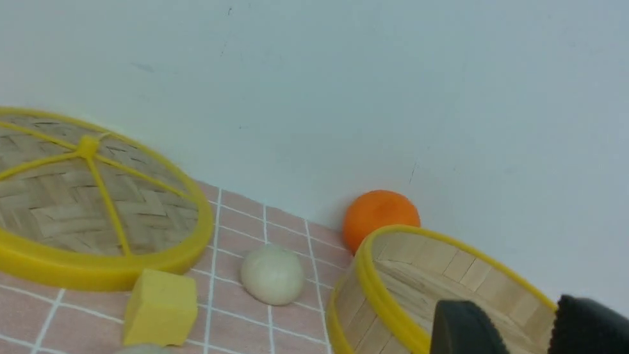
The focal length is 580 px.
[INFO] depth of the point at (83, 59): 0.525 metres
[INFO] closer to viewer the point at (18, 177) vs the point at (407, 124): The point at (18, 177)
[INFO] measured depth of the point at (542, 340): 0.529 metres
